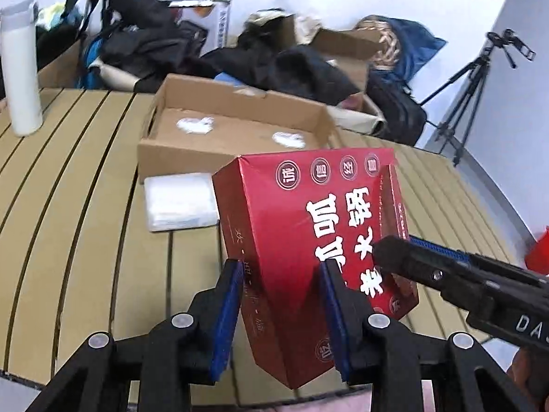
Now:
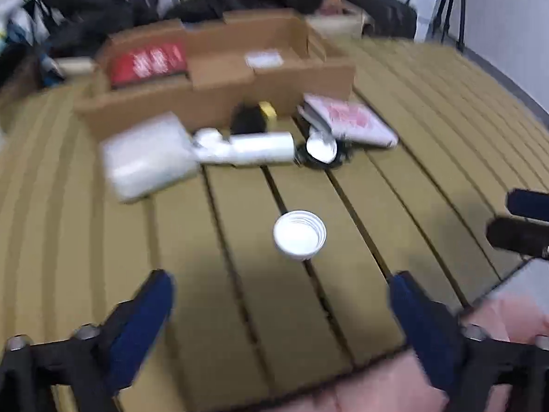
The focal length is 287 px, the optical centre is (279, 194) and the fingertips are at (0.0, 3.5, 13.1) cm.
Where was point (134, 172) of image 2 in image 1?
[167, 212]
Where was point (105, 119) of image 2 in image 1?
[154, 158]
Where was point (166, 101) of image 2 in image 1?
[205, 159]
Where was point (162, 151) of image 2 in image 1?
[192, 201]
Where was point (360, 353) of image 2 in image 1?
[304, 390]
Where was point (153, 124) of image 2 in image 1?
[191, 177]
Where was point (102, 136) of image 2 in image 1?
[149, 173]
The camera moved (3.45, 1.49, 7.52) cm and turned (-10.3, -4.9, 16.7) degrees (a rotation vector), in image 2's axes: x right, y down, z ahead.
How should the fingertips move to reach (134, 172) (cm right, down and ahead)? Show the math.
Same point in image 1: (167, 212)
Lens distortion: too large to triangulate
Estimated depth ≈ 22.4 cm
Right of the camera ≈ -12.5 cm
Down from the camera ≈ -1.9 cm
Offset = (right, down, depth) - fingertips = (-12.5, -1.9, 22.4) - (0.0, 3.5, 13.1) = (-12.5, -5.4, 9.3) cm
If I closed now, would that point be between the fingertips? no
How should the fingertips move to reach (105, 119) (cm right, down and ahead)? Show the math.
Same point in image 1: (154, 158)
Lens distortion: too large to triangulate
Estimated depth ≈ 24.1 cm
Right of the camera ≈ -17.4 cm
Down from the camera ≈ -7.5 cm
Offset = (right, down, depth) - fingertips = (-17.4, -7.5, 24.1) - (0.0, 3.5, 13.1) = (-17.4, -11.0, 11.0) cm
If I closed now, would that point be between the fingertips? no
